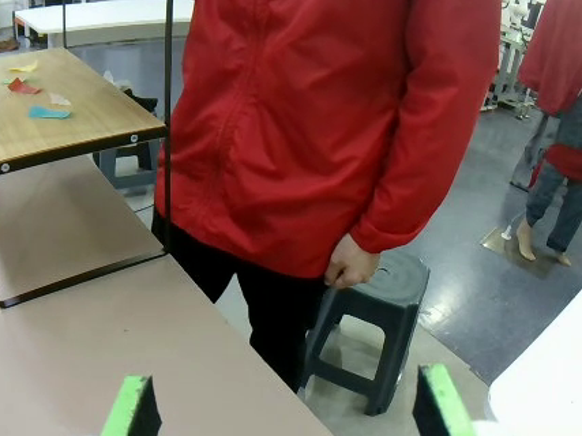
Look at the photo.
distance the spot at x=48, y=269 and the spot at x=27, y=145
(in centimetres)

16.5 cm.

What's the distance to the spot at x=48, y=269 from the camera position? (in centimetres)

51.2 cm.

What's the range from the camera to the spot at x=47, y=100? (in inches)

20.2 in.

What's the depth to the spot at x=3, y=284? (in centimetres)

47.6 cm.

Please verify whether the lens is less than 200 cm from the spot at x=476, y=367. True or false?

True.

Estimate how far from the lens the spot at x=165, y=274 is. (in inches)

21.2 in.

